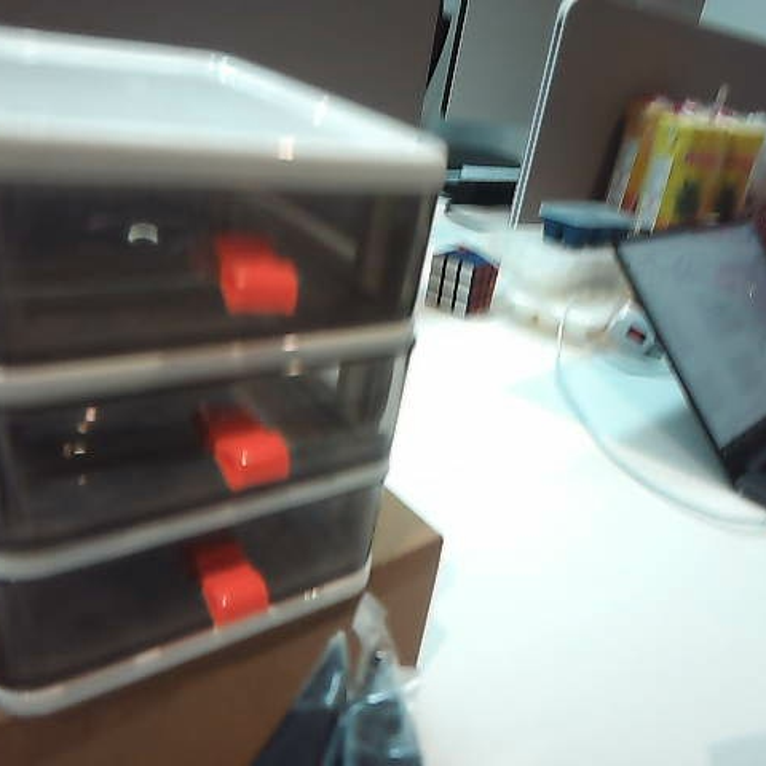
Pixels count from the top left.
* **L/R offset to the drawer seen at (x=67, y=471) (inches):** 3 to the left
